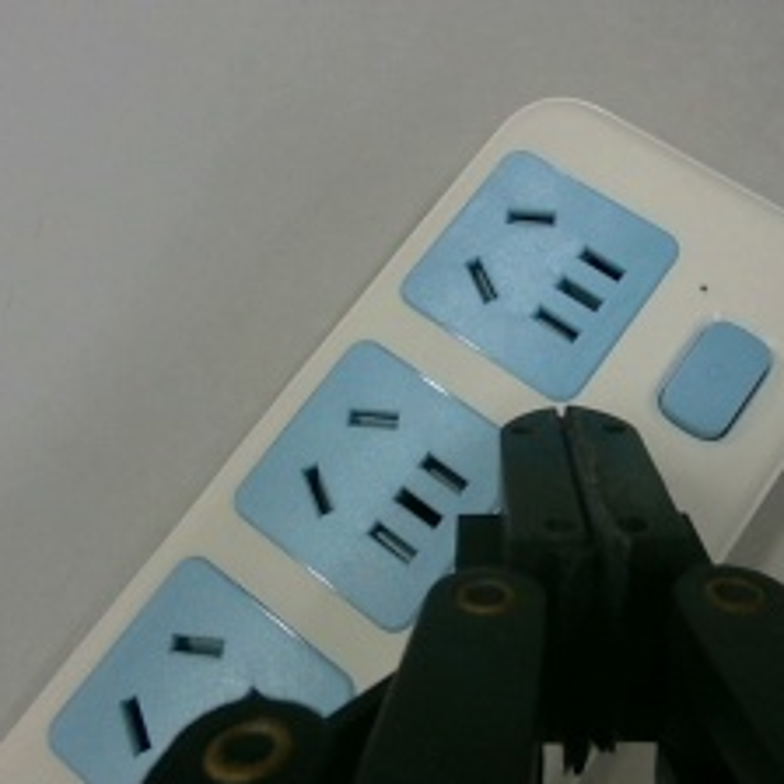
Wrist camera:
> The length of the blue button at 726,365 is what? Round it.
2 centimetres
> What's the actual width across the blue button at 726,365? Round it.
1 centimetre
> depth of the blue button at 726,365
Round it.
12 centimetres
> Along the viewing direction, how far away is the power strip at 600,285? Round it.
12 centimetres
